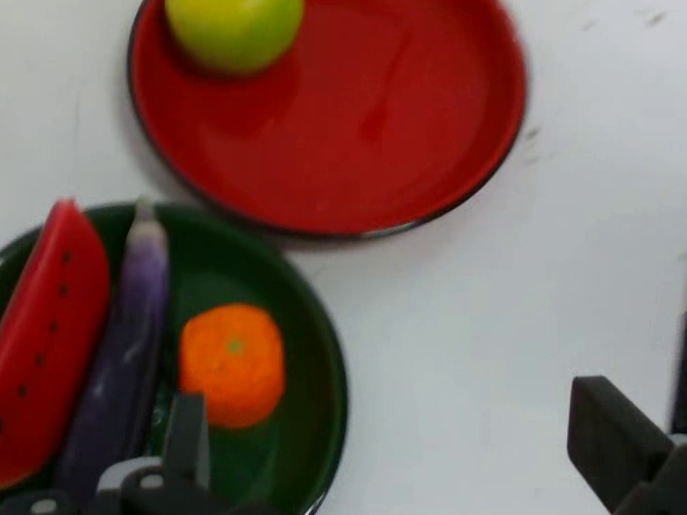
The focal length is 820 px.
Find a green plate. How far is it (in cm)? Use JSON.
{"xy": [313, 343], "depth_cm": 43.2}
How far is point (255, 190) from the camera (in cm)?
48.9
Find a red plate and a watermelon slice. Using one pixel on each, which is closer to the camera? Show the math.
Red plate: pixel (389, 125), depth ≈ 50.7 cm
Watermelon slice: pixel (26, 353), depth ≈ 38.3 cm
Compare the depths: 38.3 < 50.7
Closer to the camera: watermelon slice
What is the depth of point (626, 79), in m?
0.524
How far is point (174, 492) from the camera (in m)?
0.132
